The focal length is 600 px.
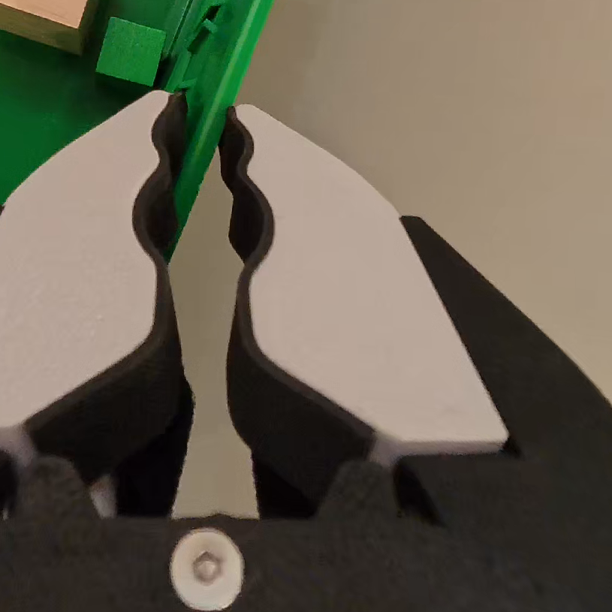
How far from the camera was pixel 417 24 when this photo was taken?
0.774 ft

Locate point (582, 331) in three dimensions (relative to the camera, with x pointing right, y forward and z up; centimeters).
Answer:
(10.9, 27.9, -0.4)

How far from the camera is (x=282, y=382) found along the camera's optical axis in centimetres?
7.3

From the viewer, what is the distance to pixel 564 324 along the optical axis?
0.276 metres

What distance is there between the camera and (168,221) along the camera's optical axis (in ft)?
0.311

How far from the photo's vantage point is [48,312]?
0.075 metres

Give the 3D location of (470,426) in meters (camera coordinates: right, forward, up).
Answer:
(0.016, 0.073, -0.011)

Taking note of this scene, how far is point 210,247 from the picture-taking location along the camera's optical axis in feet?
0.733

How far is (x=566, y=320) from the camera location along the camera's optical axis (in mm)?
276

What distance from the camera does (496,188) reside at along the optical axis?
0.845 feet

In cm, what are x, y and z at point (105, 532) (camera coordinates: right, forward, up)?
(-1.8, 5.6, -1.8)

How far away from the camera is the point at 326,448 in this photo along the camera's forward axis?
74 millimetres
